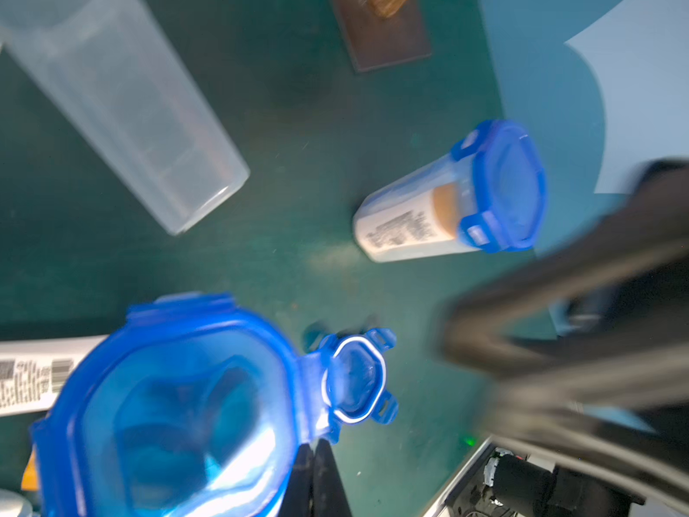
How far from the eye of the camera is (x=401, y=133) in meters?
0.373

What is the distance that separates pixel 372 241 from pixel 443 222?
80 millimetres

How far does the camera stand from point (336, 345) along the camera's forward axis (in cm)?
28.4

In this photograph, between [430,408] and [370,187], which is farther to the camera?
[430,408]

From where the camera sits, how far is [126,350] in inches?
3.10

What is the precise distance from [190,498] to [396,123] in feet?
1.234

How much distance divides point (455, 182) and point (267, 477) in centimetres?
20.4

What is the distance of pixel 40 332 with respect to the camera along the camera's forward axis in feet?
0.533

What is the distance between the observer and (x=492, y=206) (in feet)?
0.686

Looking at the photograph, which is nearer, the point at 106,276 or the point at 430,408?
the point at 106,276

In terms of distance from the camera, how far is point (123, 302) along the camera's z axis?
190 mm

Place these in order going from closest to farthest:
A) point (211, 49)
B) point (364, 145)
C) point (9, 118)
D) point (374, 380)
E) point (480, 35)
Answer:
point (9, 118) < point (211, 49) < point (374, 380) < point (364, 145) < point (480, 35)

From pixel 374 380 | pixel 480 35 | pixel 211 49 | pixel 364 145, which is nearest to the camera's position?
pixel 211 49

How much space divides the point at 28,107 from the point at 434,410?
46.1 cm

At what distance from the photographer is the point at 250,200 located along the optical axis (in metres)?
0.253

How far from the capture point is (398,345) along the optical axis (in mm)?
346

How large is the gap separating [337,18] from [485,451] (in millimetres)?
542

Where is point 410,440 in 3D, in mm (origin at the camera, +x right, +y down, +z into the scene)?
(77, 204, 346)

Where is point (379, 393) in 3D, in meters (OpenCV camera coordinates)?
(0.036, 0.136, 0.309)

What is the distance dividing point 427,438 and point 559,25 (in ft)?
1.812

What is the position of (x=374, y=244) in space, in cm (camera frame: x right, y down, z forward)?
(2.9, -1.2, 30.0)

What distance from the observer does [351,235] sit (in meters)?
0.317
